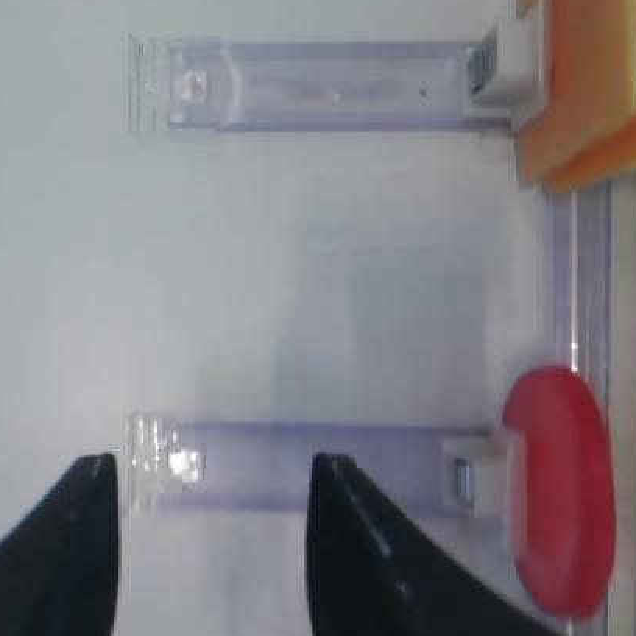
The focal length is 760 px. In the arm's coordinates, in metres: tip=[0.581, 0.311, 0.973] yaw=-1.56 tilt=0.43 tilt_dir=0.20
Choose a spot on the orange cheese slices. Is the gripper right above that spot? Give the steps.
Orange cheese slices: at (590, 70)
Spot straight below the gripper: (248, 397)
Error right in the image ~ 0.108 m
Error up in the image ~ 0.106 m
Image right, in the arm's axes = (cos(yaw), sin(yaw)) = (cos(-1.56), sin(-1.56)) = (0.011, -1.000)
Image up, in the arm's axes = (-sin(yaw), cos(yaw)) = (1.000, 0.011)
Move = error right * image right + error up * image up = 0.108 * (0.011, -1.000) + 0.106 * (1.000, 0.011) = (0.107, -0.107) m
Goal = tip + move = (0.581, 0.311) + (0.107, -0.107) = (0.688, 0.204) m
Length of the move = sqrt(0.107**2 + (-0.107)**2) = 0.151 m
Lined up (within 0.02 m)? 0.151 >= 0.02, so no
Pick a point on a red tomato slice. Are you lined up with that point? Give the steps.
Red tomato slice: at (558, 491)
Spot straight below the gripper: (248, 397)
Error right in the image ~ 0.100 m
Error up in the image ~ -0.025 m
Image right, in the arm's axes = (cos(yaw), sin(yaw)) = (cos(-1.56), sin(-1.56)) = (0.011, -1.000)
Image up, in the arm's axes = (-sin(yaw), cos(yaw)) = (1.000, 0.011)
Move = error right * image right + error up * image up = 0.100 * (0.011, -1.000) + (-0.025) * (1.000, 0.011) = (-0.024, -0.100) m
Goal = tip + move = (0.581, 0.311) + (-0.024, -0.100) = (0.557, 0.211) m
Length of the move = sqrt((-0.024)**2 + (-0.100)**2) = 0.103 m
Lined up (within 0.02 m)? 0.103 >= 0.02, so no
